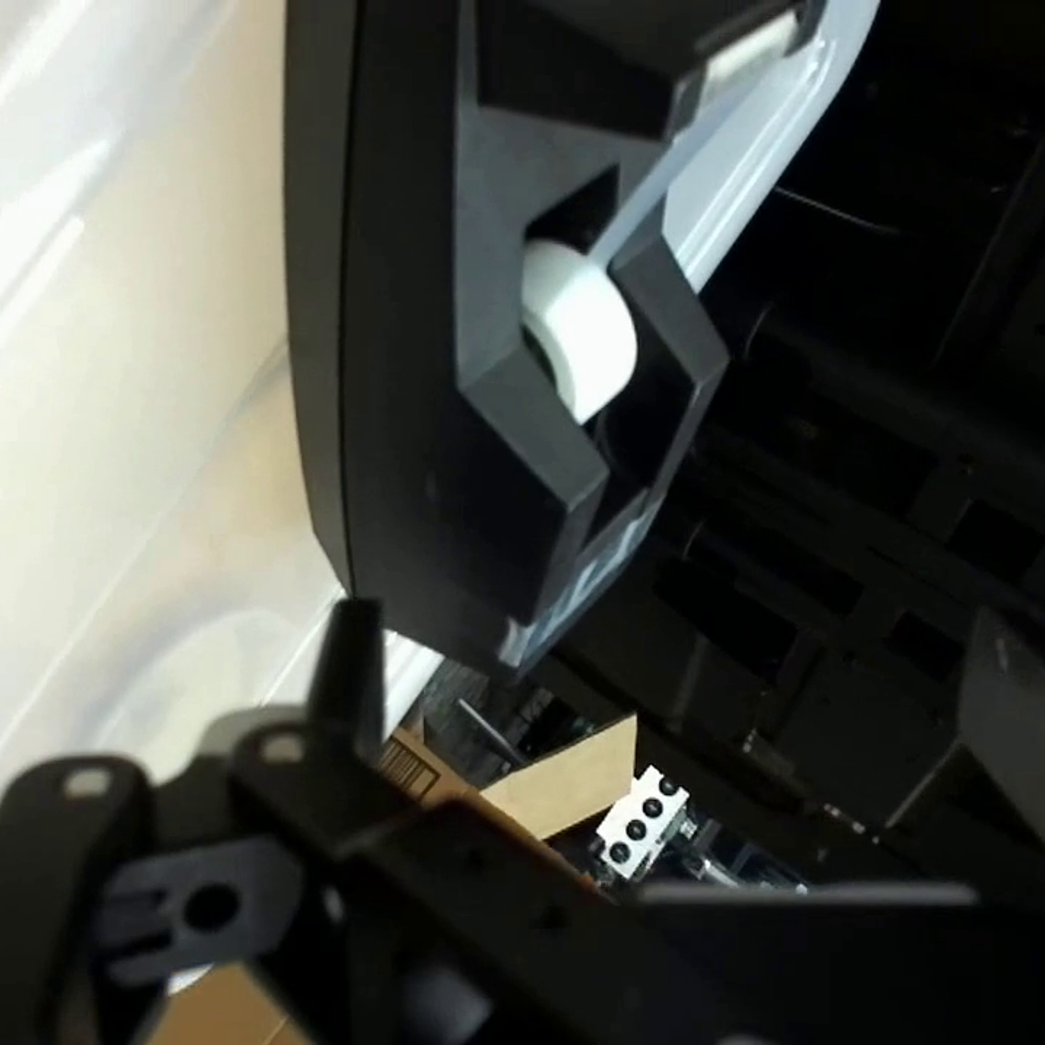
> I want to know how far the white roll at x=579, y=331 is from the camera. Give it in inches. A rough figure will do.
8 in.
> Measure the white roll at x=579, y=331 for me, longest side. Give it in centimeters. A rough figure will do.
3 cm.
